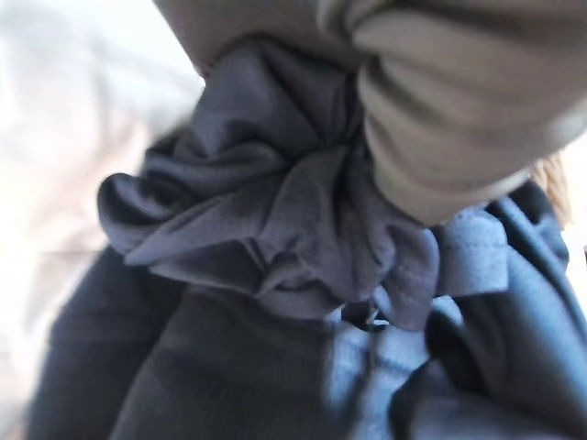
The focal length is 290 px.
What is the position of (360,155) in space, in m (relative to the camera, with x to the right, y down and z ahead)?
(0.015, -0.020, 0.070)

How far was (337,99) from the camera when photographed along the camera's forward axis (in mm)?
69

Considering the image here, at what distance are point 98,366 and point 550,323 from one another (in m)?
0.131

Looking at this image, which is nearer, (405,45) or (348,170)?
(405,45)

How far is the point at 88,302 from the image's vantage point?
8.9cm

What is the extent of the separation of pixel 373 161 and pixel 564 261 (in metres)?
0.074

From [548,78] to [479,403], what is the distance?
86 mm

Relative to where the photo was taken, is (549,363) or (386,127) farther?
(549,363)

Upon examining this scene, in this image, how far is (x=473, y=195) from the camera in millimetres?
61

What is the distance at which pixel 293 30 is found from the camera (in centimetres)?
6.1

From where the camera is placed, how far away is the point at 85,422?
0.078 m

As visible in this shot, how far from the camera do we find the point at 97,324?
0.088 m

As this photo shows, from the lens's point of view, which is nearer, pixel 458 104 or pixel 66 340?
pixel 458 104

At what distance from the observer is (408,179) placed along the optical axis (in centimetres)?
6.1

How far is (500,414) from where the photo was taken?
83mm

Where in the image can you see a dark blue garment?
(275,275)

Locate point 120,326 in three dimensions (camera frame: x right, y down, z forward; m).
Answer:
(-0.055, 0.028, 0.088)
